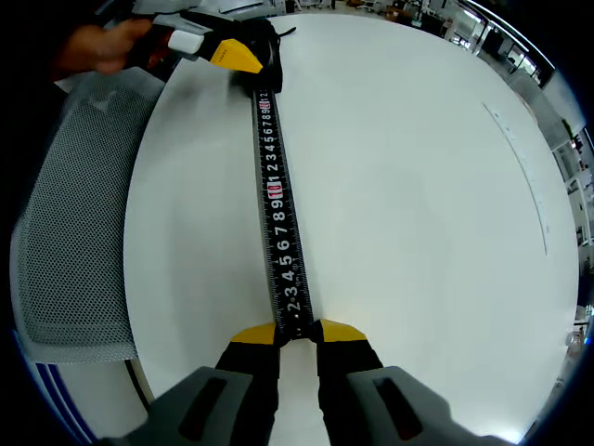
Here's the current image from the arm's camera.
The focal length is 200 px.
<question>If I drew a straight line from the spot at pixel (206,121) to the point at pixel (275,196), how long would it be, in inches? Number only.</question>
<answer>5.3</answer>
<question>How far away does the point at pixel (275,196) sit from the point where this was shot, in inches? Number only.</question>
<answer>5.2</answer>
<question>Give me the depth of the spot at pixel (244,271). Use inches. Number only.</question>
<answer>5.3</answer>
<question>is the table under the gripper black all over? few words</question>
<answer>No, the table is white.</answer>
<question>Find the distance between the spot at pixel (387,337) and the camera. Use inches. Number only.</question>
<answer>4.6</answer>
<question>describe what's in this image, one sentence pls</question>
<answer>A fisheye view of a gripper with yellow-tipped fingers at the end of a black tape measure stretched across a white table, with a hand holding a black and yellow tool at the far end.</answer>
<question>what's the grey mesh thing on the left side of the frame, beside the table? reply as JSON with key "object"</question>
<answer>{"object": "mesh chair"}</answer>
